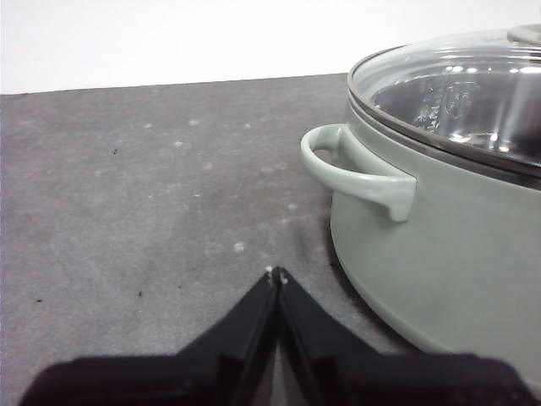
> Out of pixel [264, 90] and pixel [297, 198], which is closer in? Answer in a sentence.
Pixel [297, 198] is the nearer one.
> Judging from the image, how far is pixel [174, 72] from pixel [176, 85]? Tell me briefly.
0.024 m or so.
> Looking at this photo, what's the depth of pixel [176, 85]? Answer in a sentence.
I'd say 0.718 m.
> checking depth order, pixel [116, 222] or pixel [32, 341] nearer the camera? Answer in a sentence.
The nearer one is pixel [32, 341].
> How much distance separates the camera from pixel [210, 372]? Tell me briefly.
Somewhere near 0.054 m.
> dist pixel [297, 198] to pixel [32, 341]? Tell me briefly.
0.245 m or so.
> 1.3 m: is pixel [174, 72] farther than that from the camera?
No
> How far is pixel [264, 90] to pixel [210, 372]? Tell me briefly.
Estimated: 0.663 m.
